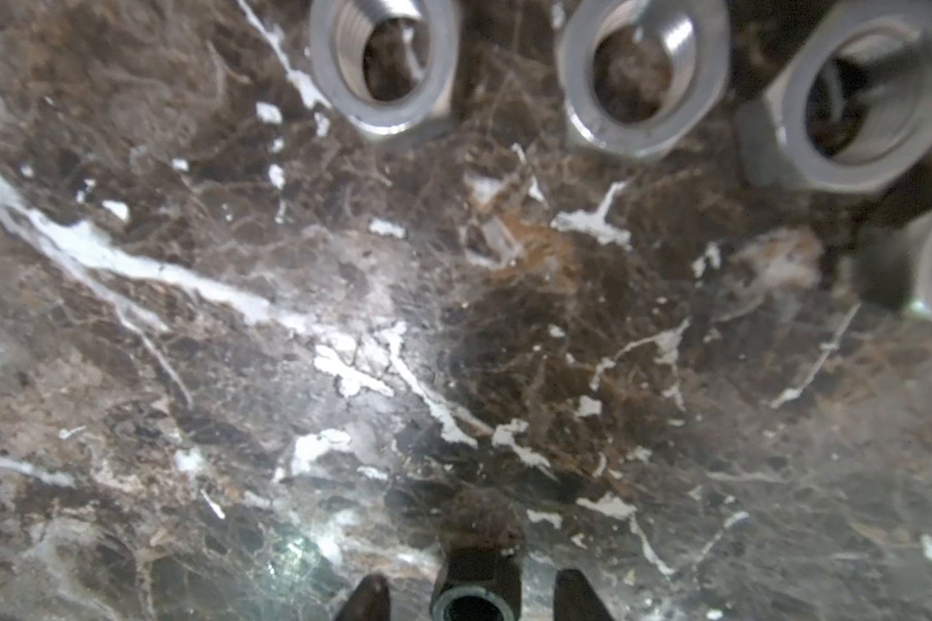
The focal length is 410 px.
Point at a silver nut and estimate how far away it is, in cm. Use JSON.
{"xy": [880, 71], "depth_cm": 6.1}
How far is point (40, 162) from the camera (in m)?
0.088
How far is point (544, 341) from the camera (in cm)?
8.8
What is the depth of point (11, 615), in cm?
14.3
